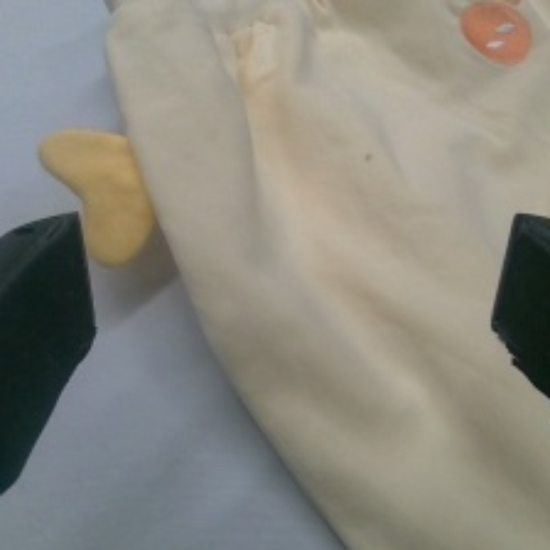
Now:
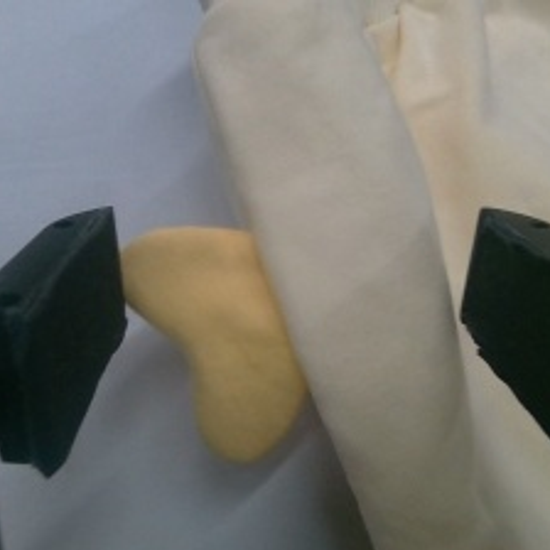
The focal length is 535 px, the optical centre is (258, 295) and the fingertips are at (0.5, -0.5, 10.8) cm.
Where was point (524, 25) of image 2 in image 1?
[346, 36]
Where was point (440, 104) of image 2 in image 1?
[271, 77]
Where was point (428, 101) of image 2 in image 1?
[264, 76]
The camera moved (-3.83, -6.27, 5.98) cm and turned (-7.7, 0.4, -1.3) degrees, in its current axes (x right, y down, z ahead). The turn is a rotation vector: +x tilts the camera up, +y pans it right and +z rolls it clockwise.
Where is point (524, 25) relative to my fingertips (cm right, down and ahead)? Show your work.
In image 1: (346, 36)
Lens distortion: small
With the camera's turn undone = (346, 36) rotated by (7.7, -0.4, 1.3) degrees = (356, -57)
Disparity in x = 356 - 524 = -168 px
Pixels from centre = 356 - 258 = 98 px
Depth = (focal length · move right - pixels from centre · move ahead) / disparity = (535 · (-3.83) - 98 · 5.98) / (-168) = (-2049.05 - 586.04) / (-168) = -2635.09 / (-168) = 15.7 cm
Right of the camera = (x - centre x) · depth / focal length = (524 - 258) · 15.7 / 535 = 7.8 cm
Down from the camera = (y - centre y) · depth / focal length = (25 - 295) · 15.7 / 535 = -7.9 cm
From the fingertips = (right, down, depth) - fingertips = (7.8, -7.9, 15.7) - (0.5, -0.5, 10.8) = (7.3, -7.4, 4.9) cm
Between the fingers? no
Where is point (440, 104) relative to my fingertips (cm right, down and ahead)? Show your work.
In image 1: (271, 77)
Lens distortion: small
With the camera's turn undone = (271, 77) rotated by (7.7, -0.4, 1.3) degrees = (274, -12)
Disparity in x = 274 - 440 = -166 px
Pixels from centre = 274 - 258 = 16 px
Depth = (focal length · move right - pixels from centre · move ahead) / disparity = (535 · (-3.83) - 16 · 5.98) / (-166) = (-2049.05 - 95.68) / (-166) = -2144.73 / (-166) = 12.9 cm
Right of the camera = (x - centre x) · depth / focal length = (440 - 258) · 12.9 / 535 = 4.4 cm
Down from the camera = (y - centre y) · depth / focal length = (104 - 295) · 12.9 / 535 = -4.6 cm
From the fingertips = (right, down, depth) - fingertips = (4.4, -4.6, 12.9) - (0.5, -0.5, 10.8) = (3.9, -4.1, 2.1) cm
Between the fingers? no
